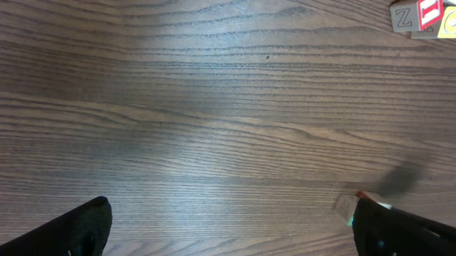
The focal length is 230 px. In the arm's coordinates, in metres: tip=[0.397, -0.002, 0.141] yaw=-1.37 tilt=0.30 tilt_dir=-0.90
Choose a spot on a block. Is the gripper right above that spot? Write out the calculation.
Block: at (415, 13)
Where the gripper would land: (188, 116)
Error right in the image ~ 0.225 m
Error up in the image ~ 0.101 m
Image right, in the arm's axes = (cos(yaw), sin(yaw)) = (cos(-1.37), sin(-1.37)) = (0.199, -0.980)
Image up, in the arm's axes = (-sin(yaw), cos(yaw)) = (0.980, 0.199)
Move = error right * image right + error up * image up = 0.225 * (0.199, -0.980) + 0.101 * (0.980, 0.199) = (0.144, -0.200) m
New position = tip + move = (0.397, -0.002) + (0.144, -0.200) = (0.541, -0.202) m
Length of the move = sqrt(0.144**2 + (-0.200)**2) = 0.246 m
Lined up (within 0.02 m)? 0.246 >= 0.02, so no
